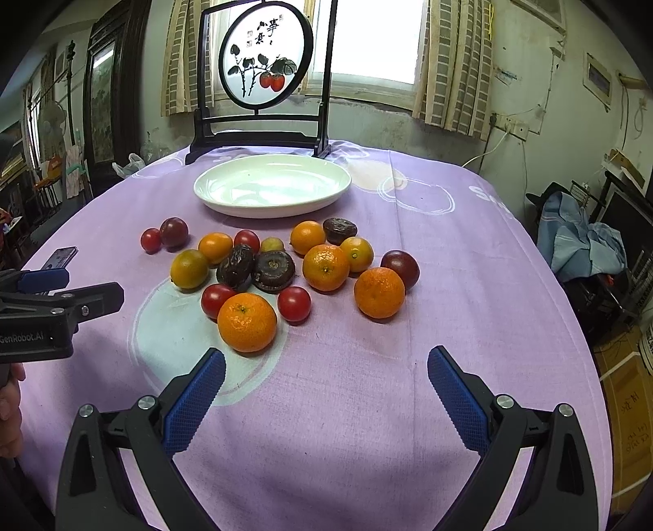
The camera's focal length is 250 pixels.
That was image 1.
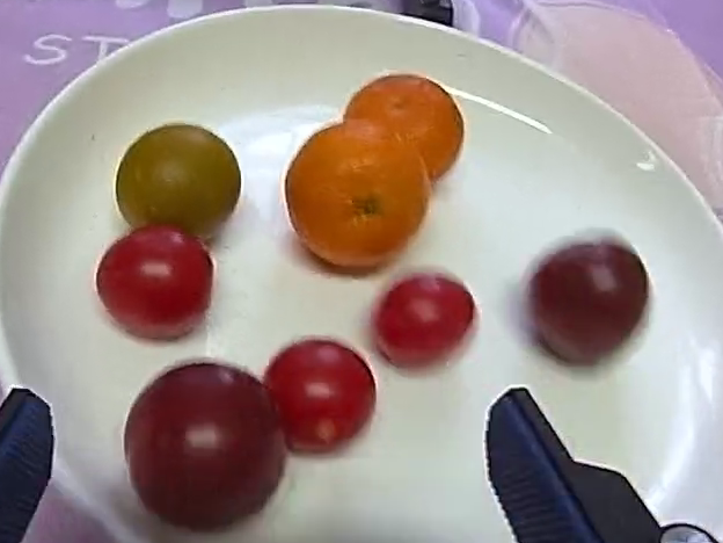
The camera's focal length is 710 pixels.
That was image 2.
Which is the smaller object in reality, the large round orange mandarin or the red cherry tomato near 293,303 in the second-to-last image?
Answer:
The red cherry tomato.
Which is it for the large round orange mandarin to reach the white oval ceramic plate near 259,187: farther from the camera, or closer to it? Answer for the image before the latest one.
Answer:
Farther.
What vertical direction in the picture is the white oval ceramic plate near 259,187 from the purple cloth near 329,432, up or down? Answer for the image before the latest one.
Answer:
Up.
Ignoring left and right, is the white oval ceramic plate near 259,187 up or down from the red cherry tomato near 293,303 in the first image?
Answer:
Up.
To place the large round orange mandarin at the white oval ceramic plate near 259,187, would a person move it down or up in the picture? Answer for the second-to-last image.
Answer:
Up.
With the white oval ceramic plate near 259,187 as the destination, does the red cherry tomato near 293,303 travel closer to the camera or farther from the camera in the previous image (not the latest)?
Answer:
Farther.
